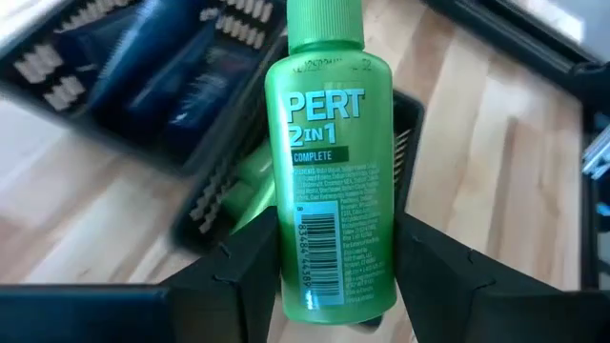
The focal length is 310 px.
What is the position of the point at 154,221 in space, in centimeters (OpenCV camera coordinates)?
(-9.9, 3.1, 20.0)

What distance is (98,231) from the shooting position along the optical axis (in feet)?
0.619

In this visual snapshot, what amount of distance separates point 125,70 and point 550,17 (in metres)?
0.509

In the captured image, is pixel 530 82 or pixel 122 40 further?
pixel 530 82

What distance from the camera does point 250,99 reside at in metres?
0.188

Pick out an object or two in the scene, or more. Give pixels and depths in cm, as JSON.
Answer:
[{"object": "green bottle", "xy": [328, 163], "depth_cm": 8.5}]

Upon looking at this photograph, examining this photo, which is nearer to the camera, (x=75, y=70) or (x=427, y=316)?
(x=427, y=316)

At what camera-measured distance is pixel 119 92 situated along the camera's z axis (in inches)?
7.23

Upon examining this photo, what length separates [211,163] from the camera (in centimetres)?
16.6

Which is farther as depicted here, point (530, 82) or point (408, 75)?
point (530, 82)

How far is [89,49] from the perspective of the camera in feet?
0.610

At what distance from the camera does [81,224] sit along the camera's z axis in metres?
0.187

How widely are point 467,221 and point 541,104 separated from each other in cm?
20.7

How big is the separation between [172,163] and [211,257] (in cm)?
12.7

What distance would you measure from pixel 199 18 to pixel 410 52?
22.3cm

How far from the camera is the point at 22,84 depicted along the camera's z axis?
0.160m

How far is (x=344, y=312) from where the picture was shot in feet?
0.291

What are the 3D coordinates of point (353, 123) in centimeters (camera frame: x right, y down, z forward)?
(1.3, -1.4, 8.5)
